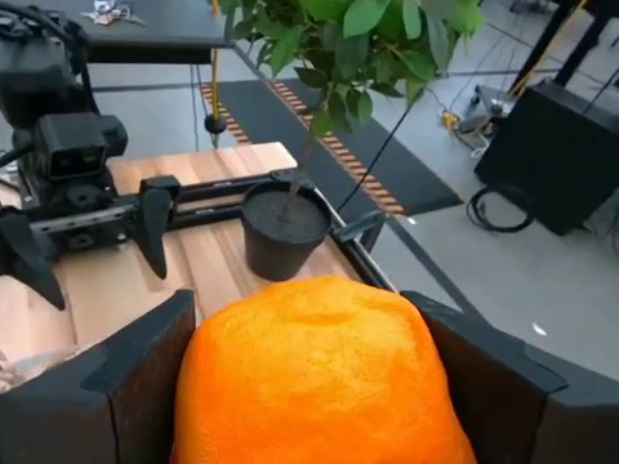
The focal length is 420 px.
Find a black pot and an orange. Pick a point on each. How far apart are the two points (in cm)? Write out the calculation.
Black pot: at (285, 232), depth: about 52.7 cm
Orange: at (317, 373), depth: about 7.3 cm
Offset across the image: about 3.3 cm
Depth offset = 52.7 - 7.3 = 45.4 cm
Total distance = sqrt(offset across the image^2 + depth offset^2) = sqrt(3.3^2 + 45.4^2) = 45.5 cm
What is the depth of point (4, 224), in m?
0.305
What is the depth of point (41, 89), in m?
0.335
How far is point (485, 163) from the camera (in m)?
2.444
